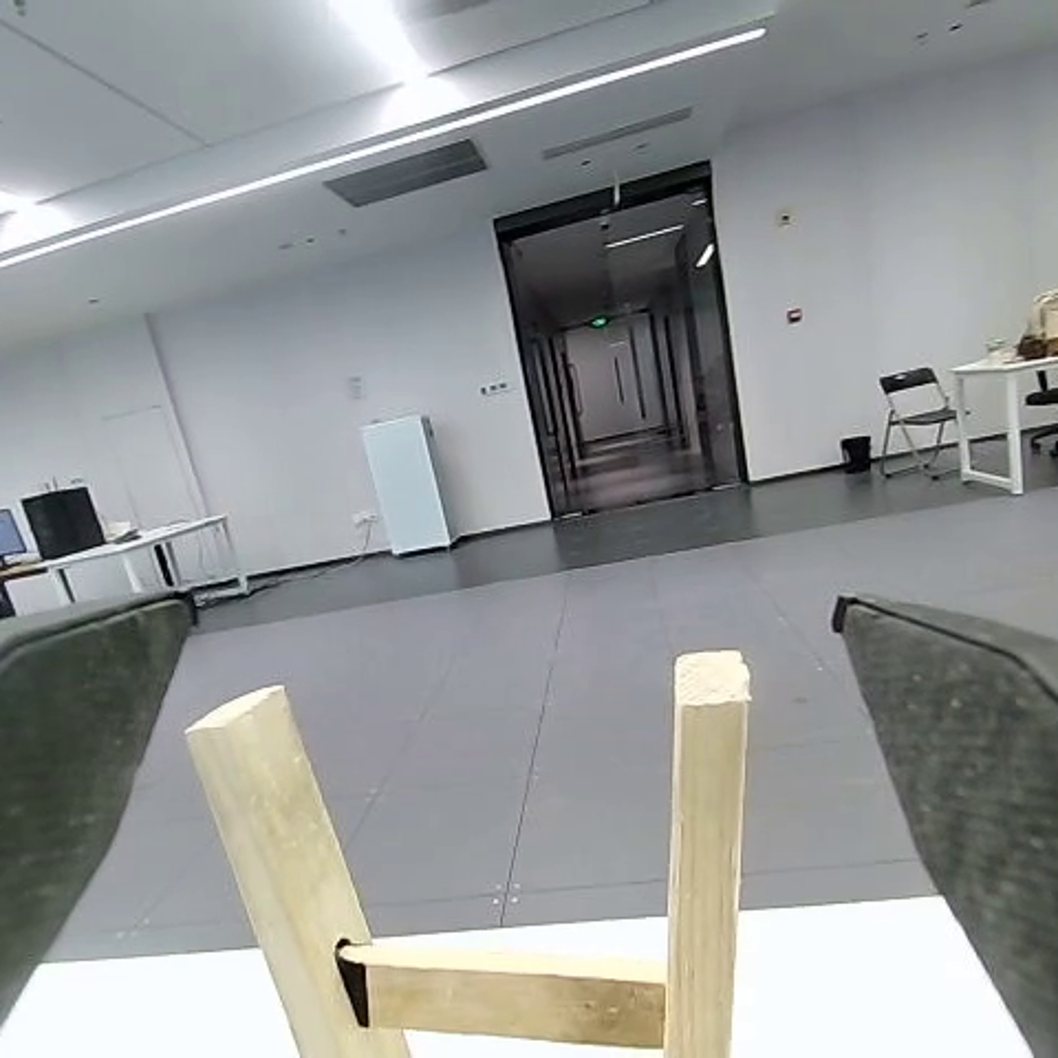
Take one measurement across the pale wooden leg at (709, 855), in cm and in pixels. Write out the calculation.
Actual size ≈ 1.6 cm
Edge pixels: (670, 854), (738, 856)
Apparent size = sqrt((738 - 670)^2 + (856 - 854)^2) = 68 px
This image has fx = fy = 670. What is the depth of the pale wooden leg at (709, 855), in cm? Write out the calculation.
Depth = focal length * actual size / apparent size = 670 * 1.6 / 68 = 15.8 cm
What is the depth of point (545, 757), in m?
1.931
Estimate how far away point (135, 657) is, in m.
0.083
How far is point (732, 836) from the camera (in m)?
0.159
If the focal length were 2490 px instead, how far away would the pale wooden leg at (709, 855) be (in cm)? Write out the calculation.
Depth = focal length * actual size / apparent size = 2490 * 1.6 / 68 = 58.6 cm
